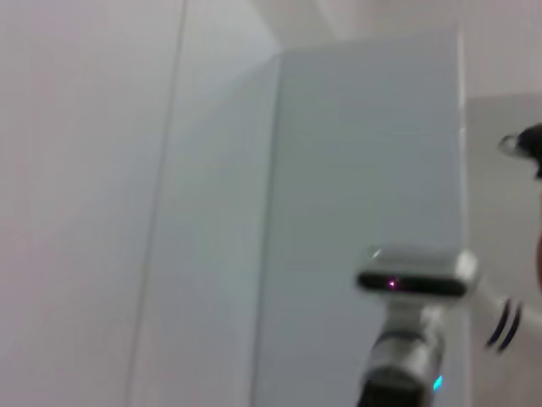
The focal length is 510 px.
Q1. What is the Euclidean distance between pixel x=78, y=200 and pixel x=229, y=311?
A) 26.3cm B) 39.6cm
A1. B

Q2. Depth to pixel x=125, y=203, please.
A) 66.5cm B) 171.5cm C) 41.4cm D) 106.8cm
A2. A

Q3. the camera and pixel x=520, y=370 more than 80cm apart?
A) Yes B) No
A3. A

Q4. Depth-wise, which is further back, pixel x=229, y=311 or pixel x=78, y=200?
A) pixel x=78, y=200 B) pixel x=229, y=311
A4. B

Q5. Can you tell how far pixel x=112, y=67 is from the camera?
A) 8.2cm B) 32.7cm C) 16.3cm D) 65.6cm
A5. D

Q6. distance camera pixel x=48, y=52
A) 56.0cm B) 32.3cm C) 18.6cm D) 10.7cm
A6. A

